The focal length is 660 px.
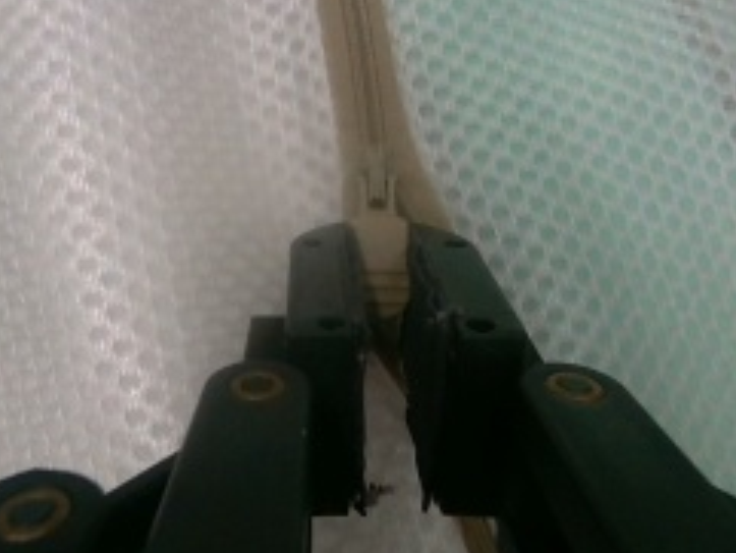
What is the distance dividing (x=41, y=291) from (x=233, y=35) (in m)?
0.060

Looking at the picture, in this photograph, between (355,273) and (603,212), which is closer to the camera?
(355,273)

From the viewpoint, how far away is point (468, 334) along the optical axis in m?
0.075

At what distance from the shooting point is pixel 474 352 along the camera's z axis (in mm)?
74

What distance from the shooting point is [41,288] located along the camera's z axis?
0.115m

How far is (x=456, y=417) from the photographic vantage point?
3.01 inches

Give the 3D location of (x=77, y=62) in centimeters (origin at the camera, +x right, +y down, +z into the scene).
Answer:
(-5.5, -4.0, 12.0)

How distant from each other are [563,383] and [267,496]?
34 mm

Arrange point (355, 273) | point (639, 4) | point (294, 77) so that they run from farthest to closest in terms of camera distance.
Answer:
point (639, 4)
point (294, 77)
point (355, 273)

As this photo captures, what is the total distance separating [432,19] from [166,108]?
5.2 cm

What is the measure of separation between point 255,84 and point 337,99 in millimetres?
24

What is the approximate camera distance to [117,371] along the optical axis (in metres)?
0.116

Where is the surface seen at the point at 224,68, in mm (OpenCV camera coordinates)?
(-28, -40, 124)

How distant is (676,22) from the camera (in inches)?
5.28

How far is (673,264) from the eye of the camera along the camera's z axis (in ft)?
0.432

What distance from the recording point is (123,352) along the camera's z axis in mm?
116

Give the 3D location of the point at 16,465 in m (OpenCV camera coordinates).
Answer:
(-0.061, 0.033, 0.111)

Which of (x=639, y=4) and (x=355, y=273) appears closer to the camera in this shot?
(x=355, y=273)

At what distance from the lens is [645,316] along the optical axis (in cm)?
13.1

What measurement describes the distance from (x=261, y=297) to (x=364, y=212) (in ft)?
0.100

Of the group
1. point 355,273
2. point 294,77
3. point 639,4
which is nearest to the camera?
point 355,273

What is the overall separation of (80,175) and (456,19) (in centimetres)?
7.7

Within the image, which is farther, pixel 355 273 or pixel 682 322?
pixel 682 322
